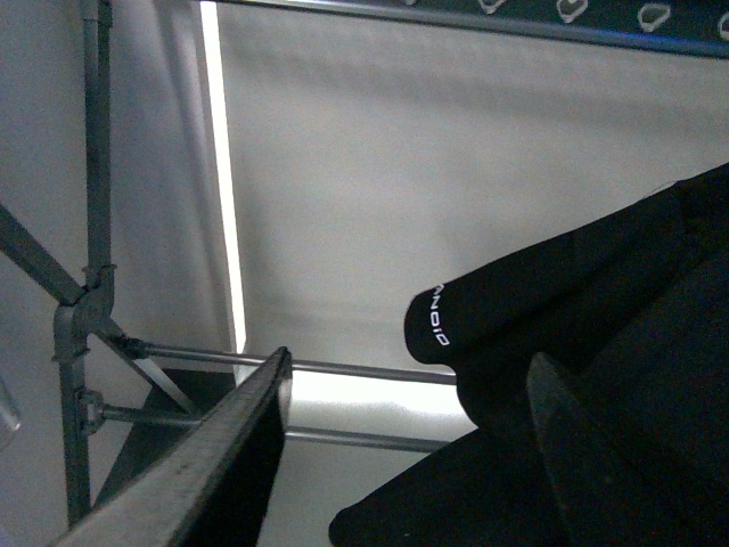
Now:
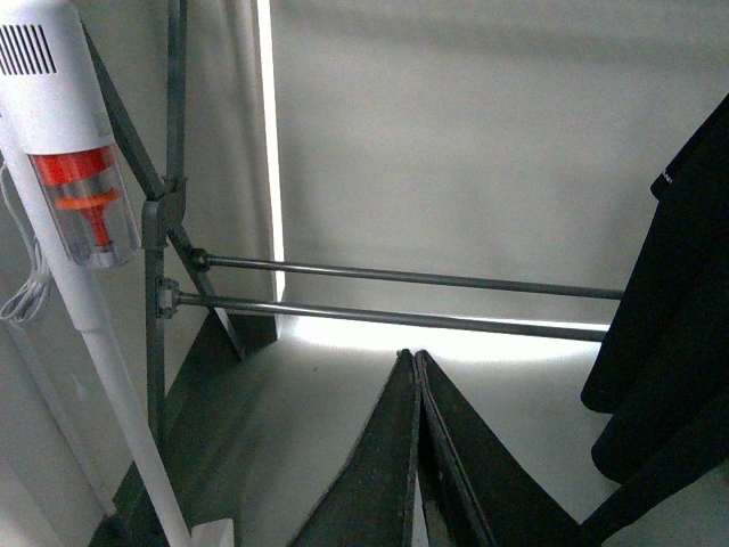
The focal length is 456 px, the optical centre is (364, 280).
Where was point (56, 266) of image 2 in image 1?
out of view
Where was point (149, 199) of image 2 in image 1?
[63, 305]
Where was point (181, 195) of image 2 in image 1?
[108, 287]
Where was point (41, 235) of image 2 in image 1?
out of view
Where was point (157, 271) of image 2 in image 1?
[75, 386]
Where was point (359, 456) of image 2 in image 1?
on the gripper
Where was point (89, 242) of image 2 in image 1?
out of view
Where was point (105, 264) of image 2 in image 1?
out of view
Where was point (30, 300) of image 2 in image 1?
out of view
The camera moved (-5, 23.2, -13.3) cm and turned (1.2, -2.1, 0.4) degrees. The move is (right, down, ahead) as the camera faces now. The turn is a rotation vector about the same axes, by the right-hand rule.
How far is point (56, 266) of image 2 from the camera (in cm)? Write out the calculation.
Match in image 1: out of view, so can't triangulate
Depth by eye ≈ 62.2 cm
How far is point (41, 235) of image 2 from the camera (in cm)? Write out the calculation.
Match in image 1: out of view, so can't triangulate
Depth by eye ≈ 59.8 cm
